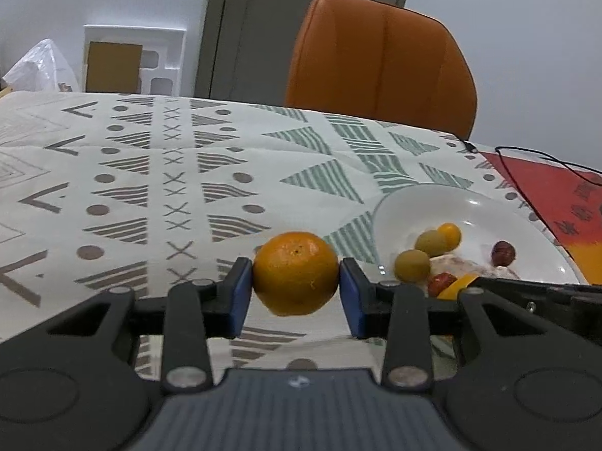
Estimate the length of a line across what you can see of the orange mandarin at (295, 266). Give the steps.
Physical size ≈ 3.2 cm
Edge pixels: (295, 231), (295, 315)
Apparent size = 315 - 231 = 84 px
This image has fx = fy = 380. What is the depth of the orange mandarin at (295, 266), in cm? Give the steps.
Distance from the camera = focal length · physical size / apparent size = 380 · 3.2 / 84 = 14.5 cm
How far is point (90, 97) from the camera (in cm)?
41.3
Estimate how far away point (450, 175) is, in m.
0.449
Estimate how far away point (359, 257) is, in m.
0.289
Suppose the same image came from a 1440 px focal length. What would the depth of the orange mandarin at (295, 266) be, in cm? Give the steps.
Distance from the camera = focal length · physical size / apparent size = 1440 · 3.2 / 84 = 54.9 cm
